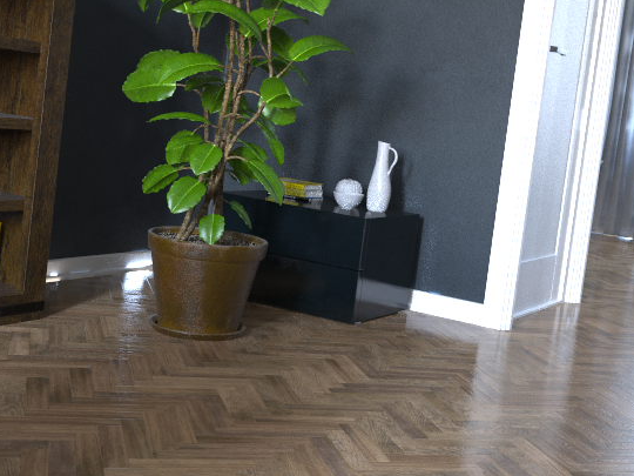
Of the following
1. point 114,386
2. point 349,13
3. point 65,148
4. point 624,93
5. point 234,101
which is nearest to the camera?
point 114,386

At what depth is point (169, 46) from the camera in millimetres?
4260

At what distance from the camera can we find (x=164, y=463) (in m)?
2.20

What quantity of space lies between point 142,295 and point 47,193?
718mm

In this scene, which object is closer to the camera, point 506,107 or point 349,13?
point 506,107

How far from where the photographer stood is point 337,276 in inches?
147

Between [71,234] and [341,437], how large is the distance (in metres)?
1.85

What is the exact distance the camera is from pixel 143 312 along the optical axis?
358 cm

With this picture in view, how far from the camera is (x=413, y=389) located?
9.76 feet

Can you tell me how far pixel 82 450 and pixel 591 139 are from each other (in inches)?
123

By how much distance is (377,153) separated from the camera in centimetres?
394

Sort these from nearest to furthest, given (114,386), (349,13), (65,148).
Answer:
(114,386) → (65,148) → (349,13)

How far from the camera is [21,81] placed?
3282mm

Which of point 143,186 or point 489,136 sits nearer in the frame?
point 143,186

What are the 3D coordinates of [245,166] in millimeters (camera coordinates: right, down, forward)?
(-233, -238, 3466)

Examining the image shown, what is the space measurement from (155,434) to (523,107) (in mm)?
2087

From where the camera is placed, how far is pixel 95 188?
13.3 ft

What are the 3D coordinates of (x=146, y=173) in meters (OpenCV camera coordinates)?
(-0.69, -0.26, 4.28)

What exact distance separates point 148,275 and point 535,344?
1.56 meters

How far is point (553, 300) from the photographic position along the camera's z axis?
15.4ft

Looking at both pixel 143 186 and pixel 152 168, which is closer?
pixel 143 186

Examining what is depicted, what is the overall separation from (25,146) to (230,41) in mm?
708

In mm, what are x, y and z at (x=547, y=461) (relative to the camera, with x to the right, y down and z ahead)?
(548, 530, 2467)
